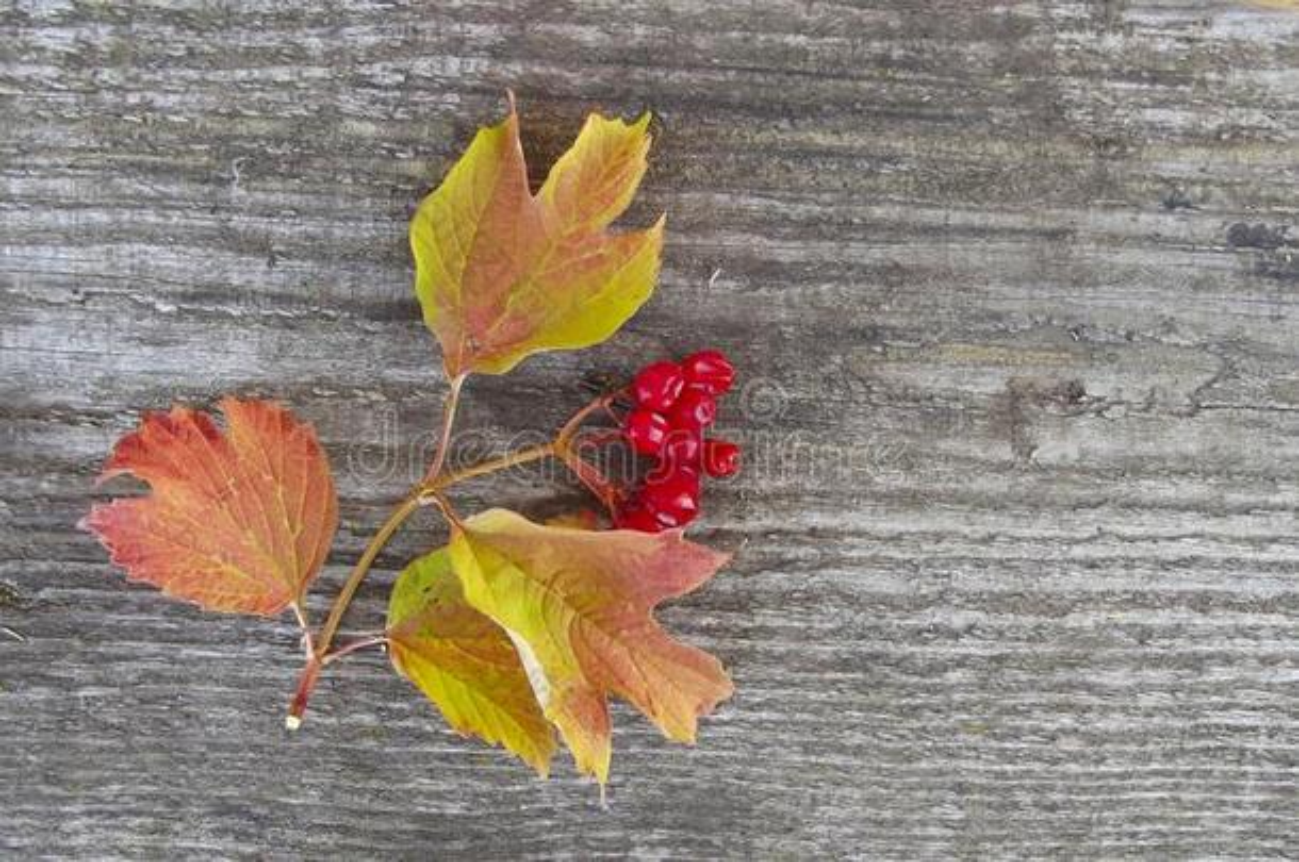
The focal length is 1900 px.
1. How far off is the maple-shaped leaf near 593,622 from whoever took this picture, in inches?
Approximately 14.6 in
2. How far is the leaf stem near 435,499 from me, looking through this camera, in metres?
Approximately 0.389 m
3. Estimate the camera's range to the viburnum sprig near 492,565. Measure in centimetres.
Approximately 37.3 cm
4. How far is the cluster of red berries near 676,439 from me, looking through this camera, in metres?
Approximately 0.385 m
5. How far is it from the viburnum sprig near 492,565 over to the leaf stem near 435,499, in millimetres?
Approximately 24 mm
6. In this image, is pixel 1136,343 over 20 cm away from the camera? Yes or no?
Yes
